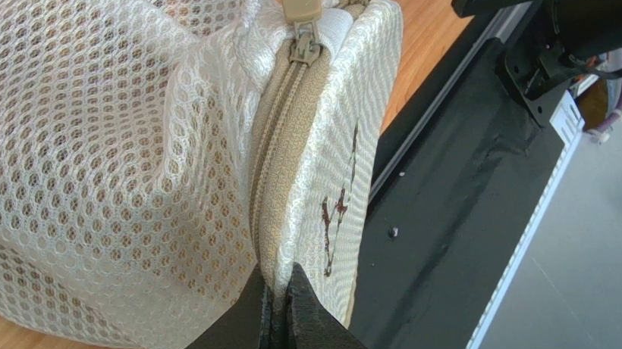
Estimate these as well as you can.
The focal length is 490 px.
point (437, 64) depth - 0.36 m
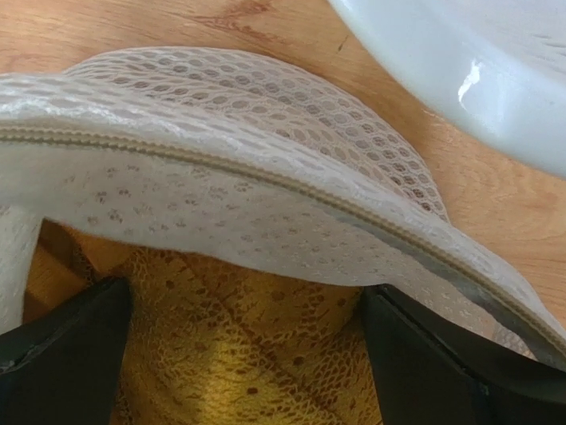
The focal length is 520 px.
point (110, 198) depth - 0.10 m
